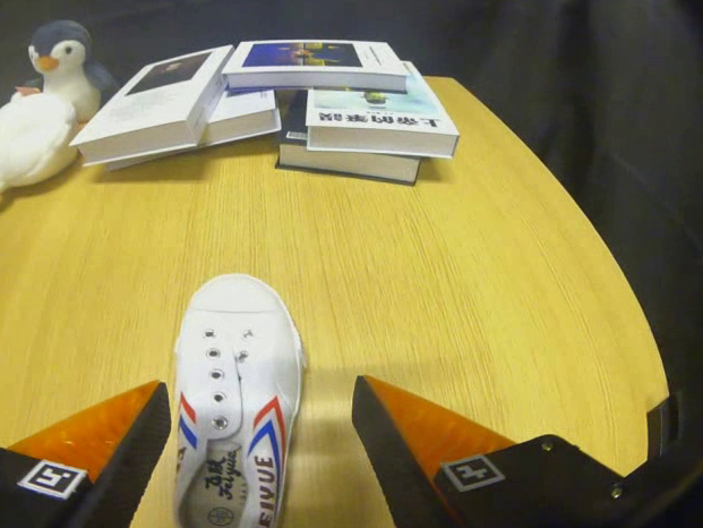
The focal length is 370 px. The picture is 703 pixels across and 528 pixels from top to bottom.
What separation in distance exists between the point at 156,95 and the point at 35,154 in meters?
0.18

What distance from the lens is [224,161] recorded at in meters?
0.41

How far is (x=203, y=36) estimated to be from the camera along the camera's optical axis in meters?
0.54

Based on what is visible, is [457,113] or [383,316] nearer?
[383,316]

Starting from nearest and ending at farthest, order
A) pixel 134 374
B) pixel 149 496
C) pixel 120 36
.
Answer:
pixel 149 496, pixel 134 374, pixel 120 36

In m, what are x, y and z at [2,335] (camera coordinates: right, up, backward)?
(-0.337, -0.093, -0.242)

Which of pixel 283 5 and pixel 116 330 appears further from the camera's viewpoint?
pixel 283 5

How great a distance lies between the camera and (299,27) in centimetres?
56.6

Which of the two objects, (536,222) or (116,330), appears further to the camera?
(536,222)

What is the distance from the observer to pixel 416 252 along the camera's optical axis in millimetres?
359

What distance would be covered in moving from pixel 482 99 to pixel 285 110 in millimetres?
505

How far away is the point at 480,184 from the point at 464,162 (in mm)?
45

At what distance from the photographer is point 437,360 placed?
292mm

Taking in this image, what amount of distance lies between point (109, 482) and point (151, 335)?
0.24 metres

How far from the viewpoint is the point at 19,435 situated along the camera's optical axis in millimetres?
189

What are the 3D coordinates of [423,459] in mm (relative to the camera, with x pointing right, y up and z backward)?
(25, -64, -93)

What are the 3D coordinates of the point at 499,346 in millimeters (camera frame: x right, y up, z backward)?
(134, -82, -304)

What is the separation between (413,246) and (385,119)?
161mm

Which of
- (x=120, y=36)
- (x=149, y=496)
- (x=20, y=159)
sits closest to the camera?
(x=149, y=496)

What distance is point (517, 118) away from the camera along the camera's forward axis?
0.69 meters

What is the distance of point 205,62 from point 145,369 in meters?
0.48

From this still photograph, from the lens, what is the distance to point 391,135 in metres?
0.37

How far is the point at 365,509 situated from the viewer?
0.698 feet
